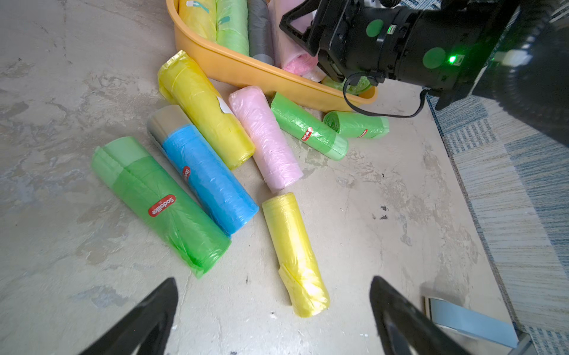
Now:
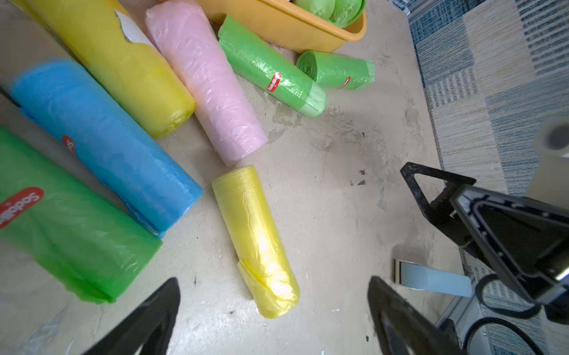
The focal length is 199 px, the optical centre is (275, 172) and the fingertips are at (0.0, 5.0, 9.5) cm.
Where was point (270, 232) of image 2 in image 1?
[305, 244]
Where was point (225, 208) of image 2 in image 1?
[271, 222]
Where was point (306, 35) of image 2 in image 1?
[330, 101]
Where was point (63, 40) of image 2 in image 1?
[188, 113]
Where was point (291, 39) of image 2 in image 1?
[318, 103]
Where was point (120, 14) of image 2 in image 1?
[219, 98]
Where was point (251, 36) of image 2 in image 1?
[291, 103]
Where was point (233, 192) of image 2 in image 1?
[277, 211]
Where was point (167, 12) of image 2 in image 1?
[243, 94]
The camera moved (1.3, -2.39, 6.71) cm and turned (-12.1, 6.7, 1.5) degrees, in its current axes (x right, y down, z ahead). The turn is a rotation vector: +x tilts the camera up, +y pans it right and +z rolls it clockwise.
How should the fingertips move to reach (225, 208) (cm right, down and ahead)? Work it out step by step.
Same point in image 1: (271, 222)
Lens distortion: small
Corrected for the turn = (271, 222) rotated by (12.1, -6.7, -1.5) degrees = (249, 180)
Disparity in y = 180 − 208 = -28 px
Pixels from centre = 180 − 172 = 8 px
Depth = (focal length × move down − pixels from centre × move ahead) ÷ disparity = (199 × (-2.39) − 8 × 6.71) ÷ (-28) = (-475.61 − 53.68) ÷ (-28) = -529.29 ÷ (-28) = 18.9 cm
Right of the camera ≈ -4.7 cm
Down from the camera ≈ 3.2 cm
Offset = (right, down, depth) − fingertips = (-4.7, 3.2, 18.9) − (0.0, 5.0, 9.5) = (-4.7, -1.8, 9.4) cm
If I closed now, would that point be between the fingertips? no
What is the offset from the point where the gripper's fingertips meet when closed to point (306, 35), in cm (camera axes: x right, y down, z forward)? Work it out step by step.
Same point in image 1: (330, 101)
Lens distortion: small, but non-square pixels can throw off triangulation
Depth by eye ≈ 23.8 cm
Right of the camera ≈ 3.8 cm
Down from the camera ≈ -15.3 cm
Offset = (right, down, depth) − fingertips = (3.8, -15.3, 23.8) − (0.0, 5.0, 9.5) = (3.8, -20.3, 14.3) cm
If I closed now, would that point be between the fingertips? no
